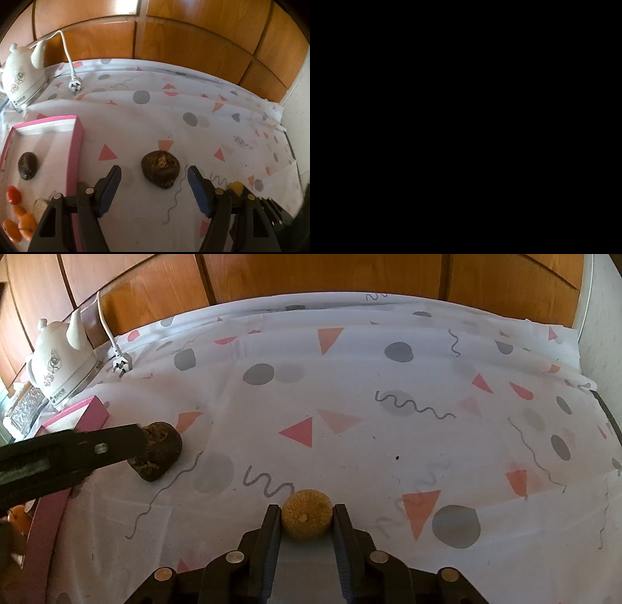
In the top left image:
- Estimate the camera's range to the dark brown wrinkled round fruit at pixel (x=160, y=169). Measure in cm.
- Close to 13.0 centimetres.
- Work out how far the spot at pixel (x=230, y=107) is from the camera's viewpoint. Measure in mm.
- Around 232 millimetres.
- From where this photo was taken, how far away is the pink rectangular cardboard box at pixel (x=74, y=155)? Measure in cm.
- Maybe 12.1 centimetres.
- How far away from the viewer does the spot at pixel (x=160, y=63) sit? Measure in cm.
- I'd say 28.7 centimetres.
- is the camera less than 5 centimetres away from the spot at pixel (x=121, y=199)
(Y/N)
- N
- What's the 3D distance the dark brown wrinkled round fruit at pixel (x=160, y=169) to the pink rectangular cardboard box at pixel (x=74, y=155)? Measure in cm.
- The distance is about 10.6 centimetres.
